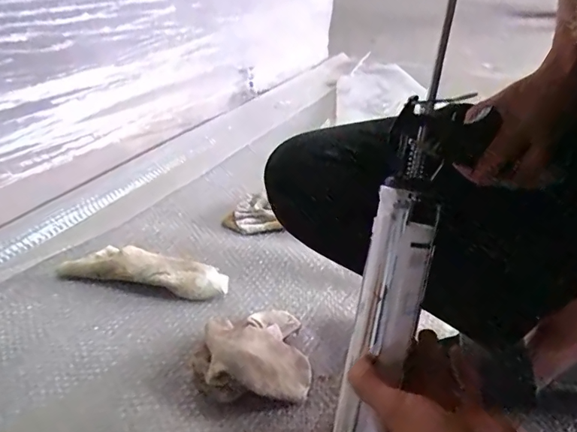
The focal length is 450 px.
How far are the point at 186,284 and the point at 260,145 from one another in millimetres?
572

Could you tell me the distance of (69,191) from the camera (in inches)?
36.11

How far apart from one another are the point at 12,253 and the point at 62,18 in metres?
0.42

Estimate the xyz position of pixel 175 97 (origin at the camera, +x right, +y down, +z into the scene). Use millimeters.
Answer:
(-286, -299, 1130)

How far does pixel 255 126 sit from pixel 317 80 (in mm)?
404

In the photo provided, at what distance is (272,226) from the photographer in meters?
0.86

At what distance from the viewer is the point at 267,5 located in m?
1.40

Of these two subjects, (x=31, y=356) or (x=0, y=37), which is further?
(x=0, y=37)

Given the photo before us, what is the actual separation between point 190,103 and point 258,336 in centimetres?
76.6

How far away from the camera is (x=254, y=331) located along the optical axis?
25.12 inches

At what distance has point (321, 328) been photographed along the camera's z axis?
0.66m

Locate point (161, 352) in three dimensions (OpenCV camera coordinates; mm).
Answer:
(-174, 188, 614)

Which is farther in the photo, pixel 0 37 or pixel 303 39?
pixel 303 39

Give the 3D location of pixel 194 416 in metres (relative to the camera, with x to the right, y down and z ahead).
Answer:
(-0.112, 0.240, 0.533)

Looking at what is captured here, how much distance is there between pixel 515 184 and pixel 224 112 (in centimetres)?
107.6

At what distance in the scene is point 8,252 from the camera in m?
0.77

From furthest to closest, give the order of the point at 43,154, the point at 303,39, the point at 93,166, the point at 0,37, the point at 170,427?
the point at 303,39 > the point at 93,166 > the point at 43,154 > the point at 0,37 > the point at 170,427

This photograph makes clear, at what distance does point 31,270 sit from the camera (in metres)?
0.74

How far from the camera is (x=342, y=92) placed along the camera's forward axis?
1524mm

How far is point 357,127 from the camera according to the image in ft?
1.70

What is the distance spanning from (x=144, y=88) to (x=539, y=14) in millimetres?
1560

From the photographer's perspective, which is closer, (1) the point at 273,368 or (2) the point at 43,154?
(1) the point at 273,368

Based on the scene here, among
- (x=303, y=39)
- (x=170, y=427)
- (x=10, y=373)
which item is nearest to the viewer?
(x=170, y=427)
